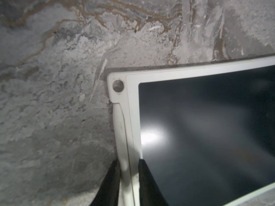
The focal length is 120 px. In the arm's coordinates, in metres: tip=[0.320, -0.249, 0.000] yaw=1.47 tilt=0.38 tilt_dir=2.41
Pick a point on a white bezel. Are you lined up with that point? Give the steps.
White bezel: at (131, 113)
Where the gripper would land: (129, 168)
Offset right in the image ≈ 0.001 m
Offset up in the image ≈ 0.044 m
Image right, in the arm's axes = (cos(yaw), sin(yaw)) = (cos(1.47), sin(1.47)) = (0.101, 0.995)
Image up, in the arm's axes = (-sin(yaw), cos(yaw)) = (-0.995, 0.101)
Move = offset right · image right + offset up · image up = 0.001 · (0.101, 0.995) + 0.044 · (-0.995, 0.101) = (-0.044, 0.005) m
Target = tip + move = (0.320, -0.249) + (-0.044, 0.005) = (0.276, -0.244) m
Length of the move = √((-0.044)² + 0.005²) = 0.044 m
Lined up (within 0.02 m)? 0.044 ≥ 0.02, so no
